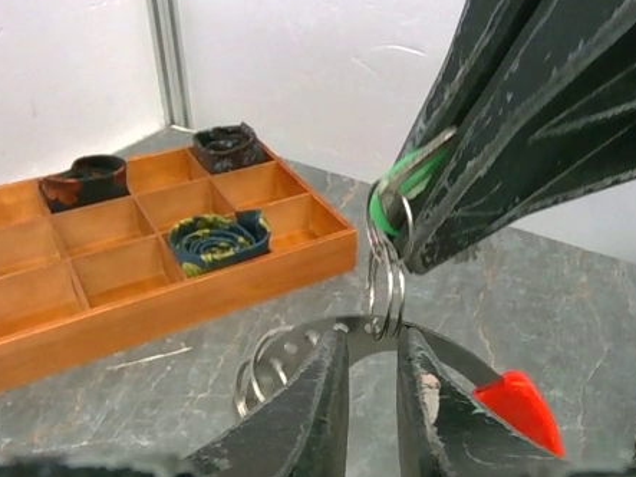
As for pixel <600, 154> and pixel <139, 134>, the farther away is pixel <139, 134>.
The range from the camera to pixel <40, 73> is 78 centimetres.
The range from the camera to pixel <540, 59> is 10 centimetres.
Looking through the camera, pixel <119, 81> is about 88 centimetres away.
